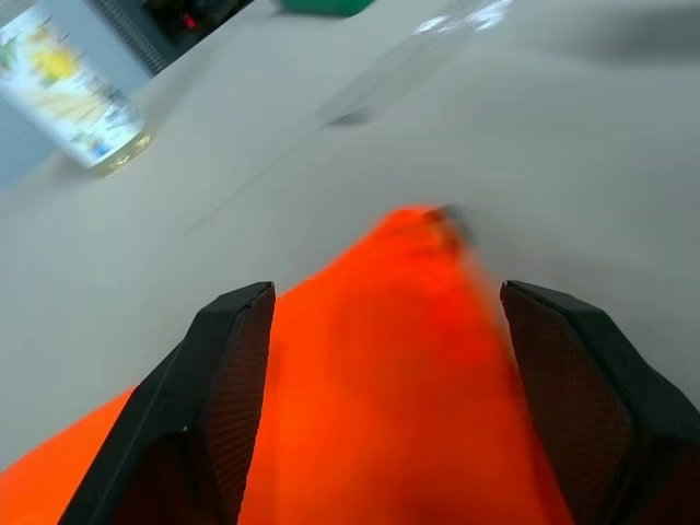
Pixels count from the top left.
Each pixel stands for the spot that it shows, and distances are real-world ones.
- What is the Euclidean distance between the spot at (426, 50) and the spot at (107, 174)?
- 291 mm
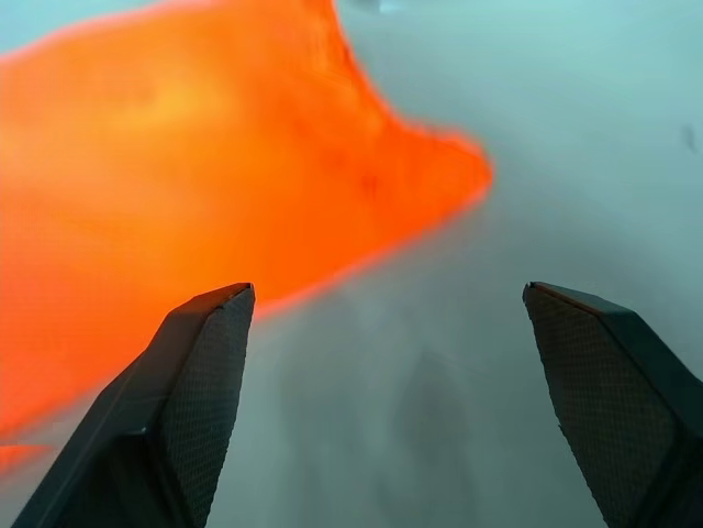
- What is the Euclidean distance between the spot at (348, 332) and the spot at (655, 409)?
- 78 mm
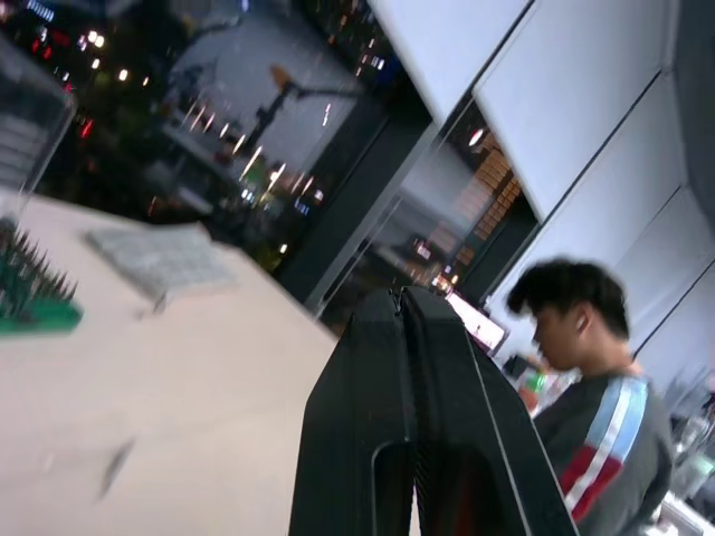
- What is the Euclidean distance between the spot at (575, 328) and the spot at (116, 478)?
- 827 mm
